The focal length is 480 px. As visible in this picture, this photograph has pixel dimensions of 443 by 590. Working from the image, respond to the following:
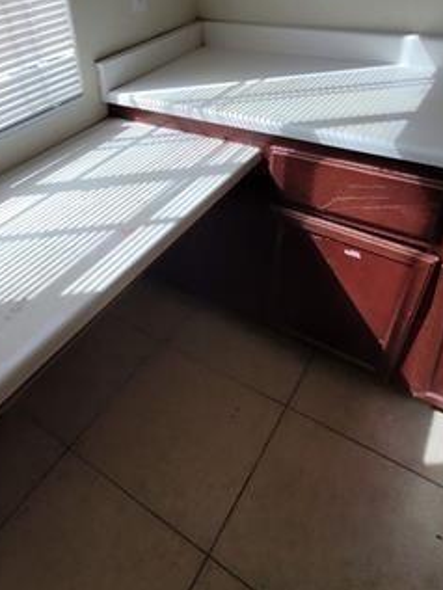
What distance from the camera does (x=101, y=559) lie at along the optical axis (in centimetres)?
124

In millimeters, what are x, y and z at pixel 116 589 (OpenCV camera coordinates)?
(-253, 654, 1203)

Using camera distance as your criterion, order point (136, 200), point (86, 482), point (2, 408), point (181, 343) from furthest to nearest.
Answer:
point (181, 343)
point (86, 482)
point (136, 200)
point (2, 408)

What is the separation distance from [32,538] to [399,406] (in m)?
1.08

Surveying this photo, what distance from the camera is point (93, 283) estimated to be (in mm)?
887

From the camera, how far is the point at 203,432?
150 cm

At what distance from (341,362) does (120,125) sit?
40.2 inches

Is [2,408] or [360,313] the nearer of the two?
[2,408]

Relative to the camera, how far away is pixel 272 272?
1471 millimetres

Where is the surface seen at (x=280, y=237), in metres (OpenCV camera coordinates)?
(0.16, -0.17, 1.37)

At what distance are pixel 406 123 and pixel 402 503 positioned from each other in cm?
94

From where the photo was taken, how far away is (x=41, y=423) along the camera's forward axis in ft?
4.94

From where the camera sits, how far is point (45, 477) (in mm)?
1381

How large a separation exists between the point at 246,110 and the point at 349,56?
0.53 m

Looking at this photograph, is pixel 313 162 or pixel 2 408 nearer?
pixel 2 408

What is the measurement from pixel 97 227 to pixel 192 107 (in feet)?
1.64

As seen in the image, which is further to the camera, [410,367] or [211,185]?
[410,367]

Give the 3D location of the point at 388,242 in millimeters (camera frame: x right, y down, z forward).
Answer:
(398, -142, 1235)

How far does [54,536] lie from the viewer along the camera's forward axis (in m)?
1.27

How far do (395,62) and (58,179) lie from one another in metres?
1.09

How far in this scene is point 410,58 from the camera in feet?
4.72

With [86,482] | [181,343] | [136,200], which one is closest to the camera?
[136,200]

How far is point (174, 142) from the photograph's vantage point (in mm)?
1322
